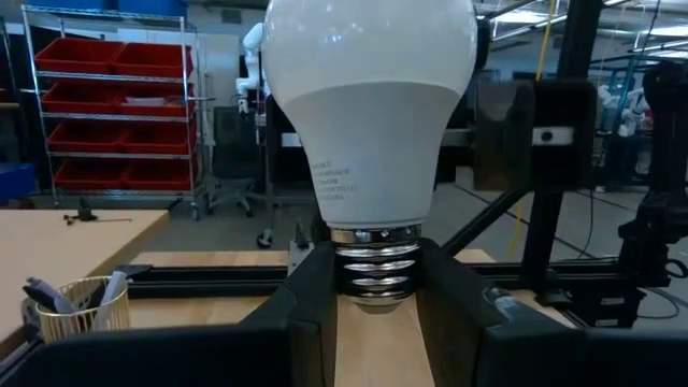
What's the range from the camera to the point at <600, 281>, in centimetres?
63.9 cm
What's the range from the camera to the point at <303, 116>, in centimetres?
8.9 cm
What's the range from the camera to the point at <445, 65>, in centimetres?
8.2 cm
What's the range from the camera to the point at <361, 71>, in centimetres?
7.9 cm
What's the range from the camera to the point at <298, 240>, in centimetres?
74.0 cm
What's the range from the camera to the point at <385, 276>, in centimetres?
9.2 cm
